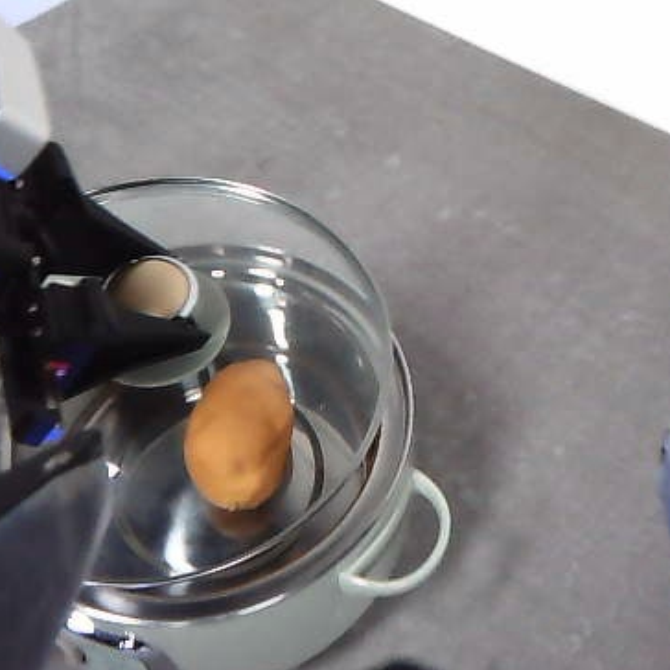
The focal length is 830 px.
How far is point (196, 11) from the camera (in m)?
0.91
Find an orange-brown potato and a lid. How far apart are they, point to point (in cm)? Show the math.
Orange-brown potato: pixel (238, 435), depth ≈ 48.3 cm
Lid: pixel (302, 286), depth ≈ 51.4 cm
Difference across the image ≈ 9.4 cm
Depth difference = 51.4 - 48.3 = 3.1 cm
Straight-line distance = √(difference across the image² + depth difference²) = √(9.4² + 3.1²) = 9.9 cm
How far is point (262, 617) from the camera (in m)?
0.40
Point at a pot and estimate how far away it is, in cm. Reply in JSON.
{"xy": [335, 586], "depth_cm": 42.4}
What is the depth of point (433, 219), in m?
0.73
